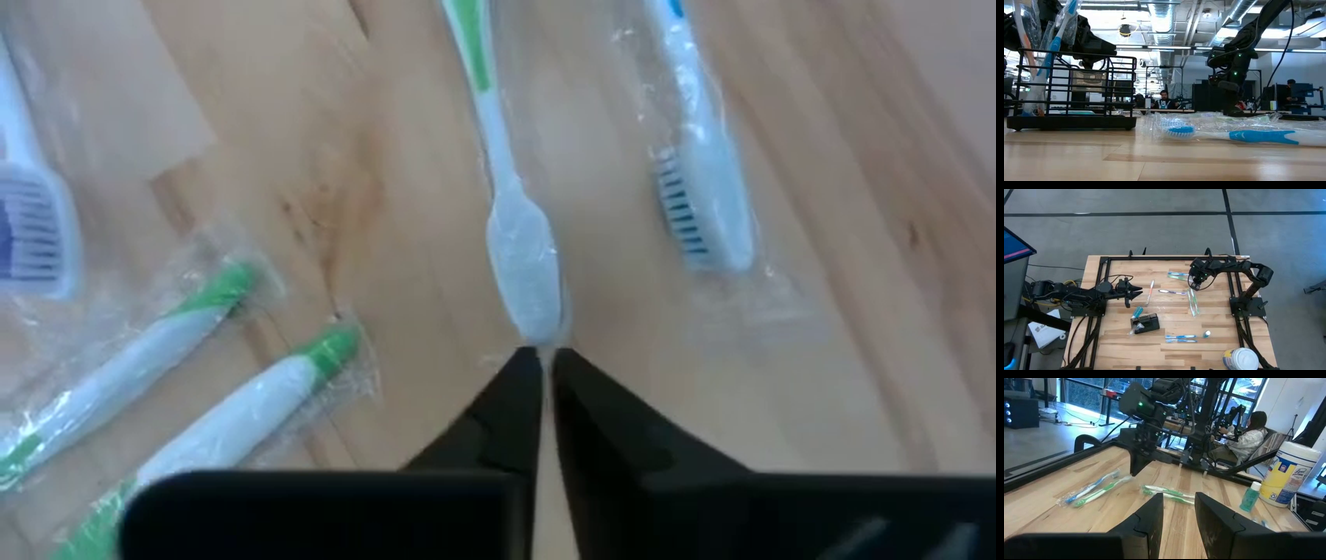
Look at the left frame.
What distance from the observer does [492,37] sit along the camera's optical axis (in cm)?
11.8

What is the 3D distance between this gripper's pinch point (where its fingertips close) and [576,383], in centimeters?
2.5

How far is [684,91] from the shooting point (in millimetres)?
108

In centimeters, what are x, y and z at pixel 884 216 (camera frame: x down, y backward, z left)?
(-1.5, -11.8, -9.1)

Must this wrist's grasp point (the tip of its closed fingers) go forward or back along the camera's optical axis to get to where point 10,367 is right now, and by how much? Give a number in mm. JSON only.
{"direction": "forward", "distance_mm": 18}

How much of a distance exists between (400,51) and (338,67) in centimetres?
1.5

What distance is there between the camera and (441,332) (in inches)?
4.85

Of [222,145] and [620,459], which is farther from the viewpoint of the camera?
[222,145]

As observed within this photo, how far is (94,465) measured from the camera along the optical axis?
0.412ft

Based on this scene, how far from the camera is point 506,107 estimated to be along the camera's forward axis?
11.9 cm

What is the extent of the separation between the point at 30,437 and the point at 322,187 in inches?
3.56

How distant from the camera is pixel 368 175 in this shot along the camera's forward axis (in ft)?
0.398

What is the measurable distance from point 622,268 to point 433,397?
0.056 m

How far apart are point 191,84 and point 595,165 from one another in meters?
0.100

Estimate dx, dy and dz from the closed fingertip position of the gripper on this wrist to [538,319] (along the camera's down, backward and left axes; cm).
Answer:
(-1.0, -0.9, 0.2)

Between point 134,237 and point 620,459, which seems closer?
point 620,459

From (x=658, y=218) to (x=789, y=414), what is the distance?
0.057 metres

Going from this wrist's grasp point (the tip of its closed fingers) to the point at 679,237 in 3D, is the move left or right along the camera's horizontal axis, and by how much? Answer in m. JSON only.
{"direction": "right", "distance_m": 0.032}

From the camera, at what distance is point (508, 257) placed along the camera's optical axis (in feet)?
0.382

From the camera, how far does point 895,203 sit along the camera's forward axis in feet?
0.385

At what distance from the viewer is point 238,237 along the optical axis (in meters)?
0.123

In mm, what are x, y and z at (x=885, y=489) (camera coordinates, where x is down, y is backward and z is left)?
(14, -34, -26)

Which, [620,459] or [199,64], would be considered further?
[199,64]

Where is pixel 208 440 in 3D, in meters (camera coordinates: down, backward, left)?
(0.037, -0.118, 0.068)
